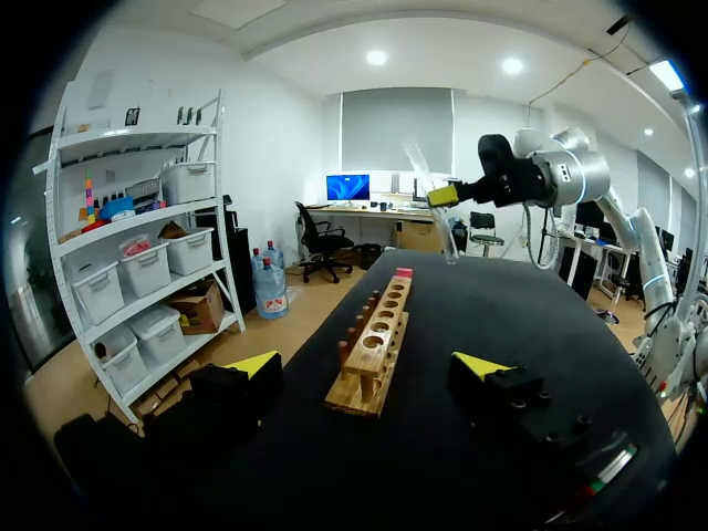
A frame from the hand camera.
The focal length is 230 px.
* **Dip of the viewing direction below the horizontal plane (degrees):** 19
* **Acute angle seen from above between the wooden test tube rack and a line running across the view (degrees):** 66
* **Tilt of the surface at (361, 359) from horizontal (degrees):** 2
